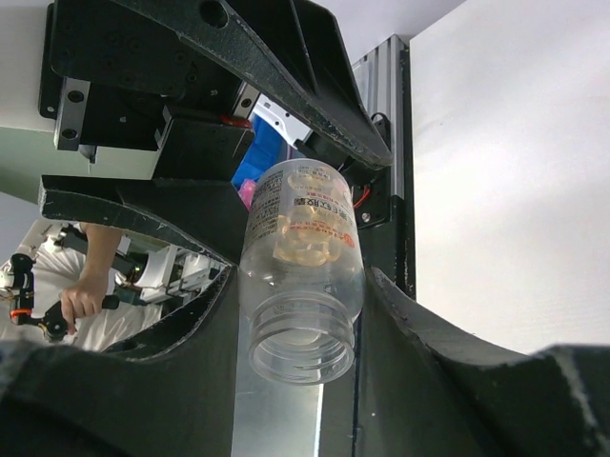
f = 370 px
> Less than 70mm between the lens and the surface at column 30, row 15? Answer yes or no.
no
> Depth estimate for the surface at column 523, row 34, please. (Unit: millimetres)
about 496mm
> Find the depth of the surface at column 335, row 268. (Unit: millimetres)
about 127mm
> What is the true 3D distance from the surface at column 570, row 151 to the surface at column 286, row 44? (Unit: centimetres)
about 39cm
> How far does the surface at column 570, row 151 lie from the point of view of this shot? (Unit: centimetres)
about 39cm
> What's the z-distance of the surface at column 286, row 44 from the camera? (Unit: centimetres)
about 13cm
